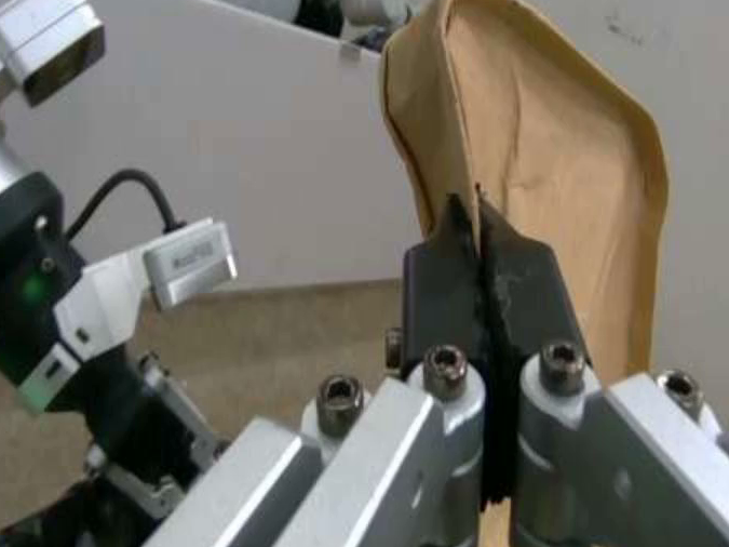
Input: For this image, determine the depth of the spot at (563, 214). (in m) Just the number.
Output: 0.185
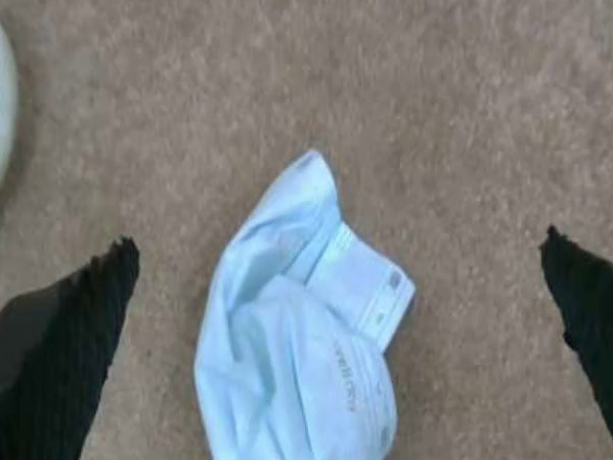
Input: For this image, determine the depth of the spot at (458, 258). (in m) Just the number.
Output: 0.243
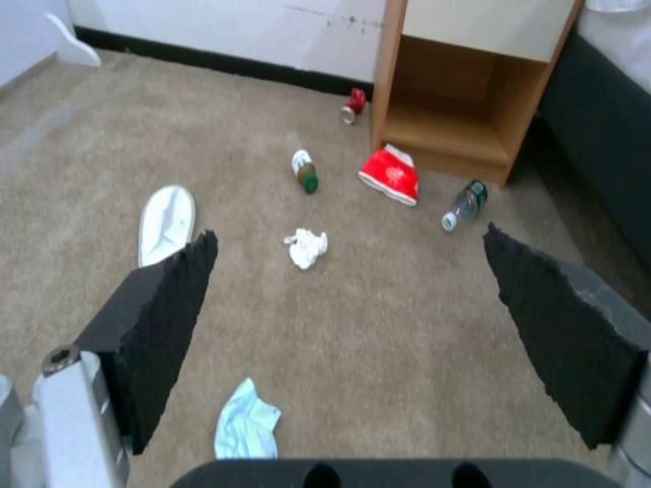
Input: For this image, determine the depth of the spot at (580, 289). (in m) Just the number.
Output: 0.084
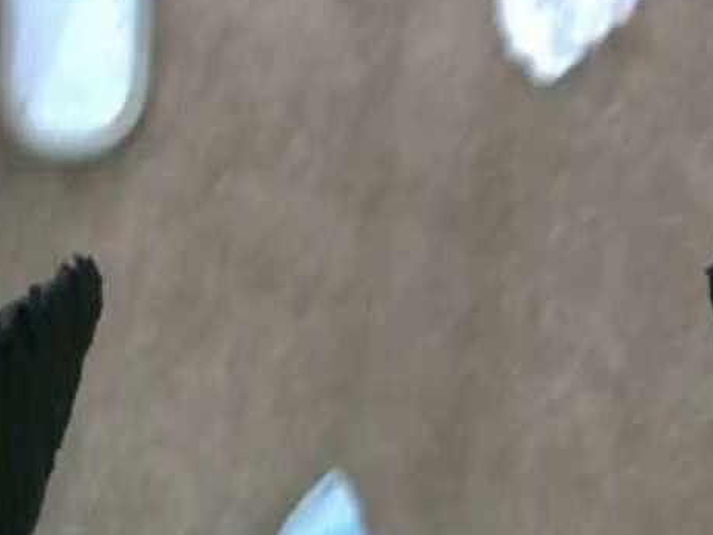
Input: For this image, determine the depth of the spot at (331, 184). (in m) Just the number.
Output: 0.425
